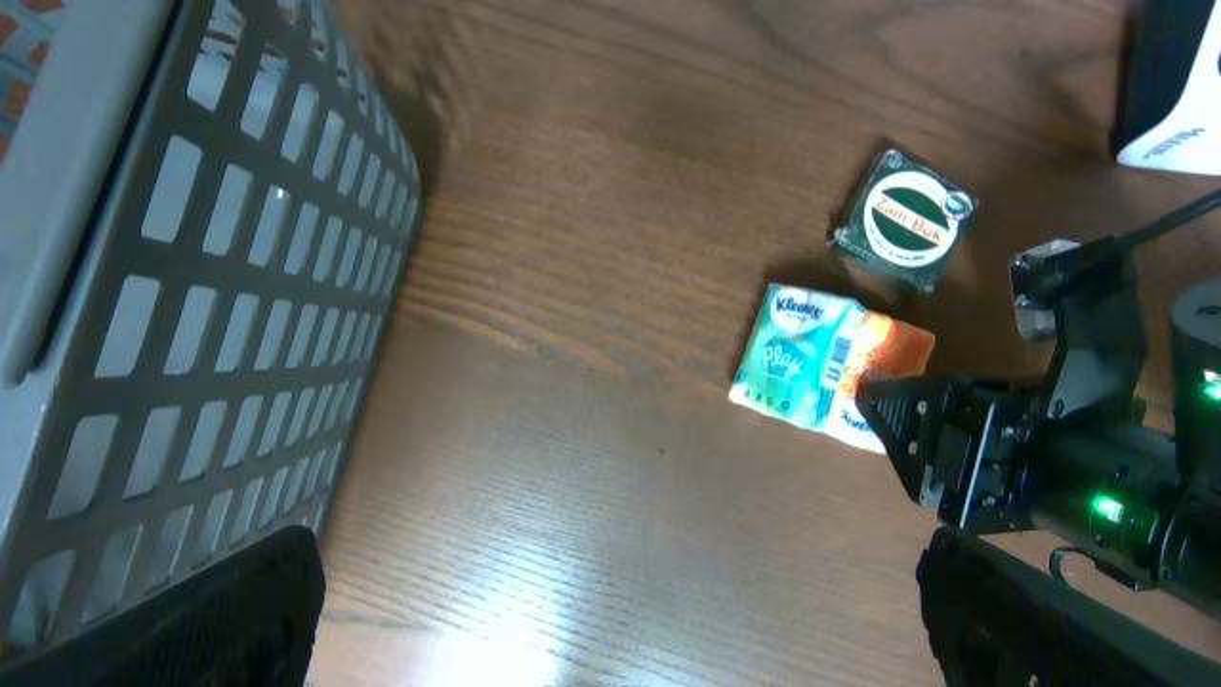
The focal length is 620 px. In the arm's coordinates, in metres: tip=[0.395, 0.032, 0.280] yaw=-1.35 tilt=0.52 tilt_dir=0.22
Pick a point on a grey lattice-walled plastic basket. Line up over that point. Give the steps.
Grey lattice-walled plastic basket: at (210, 178)
Going straight down, the gripper lands at: (614, 430)
Gap right in the picture ≈ -0.111 m
Gap up in the picture ≈ 0.083 m
Picture right, in the arm's axes = (cos(yaw), sin(yaw)) = (cos(-1.35), sin(-1.35)) = (0.219, -0.976)
Picture up, in the arm's axes = (-sin(yaw), cos(yaw)) = (0.976, 0.219)
Move = gap right × picture right + gap up × picture up = -0.111 × (0.219, -0.976) + 0.083 × (0.976, 0.219) = (0.057, 0.127) m
New position = tip + move = (0.395, 0.032) + (0.057, 0.127) = (0.452, 0.159) m
Distance to move = √(0.057² + 0.127²) = 0.139 m
Already lined up (within 0.02 m)? 0.139 ≥ 0.02, so no
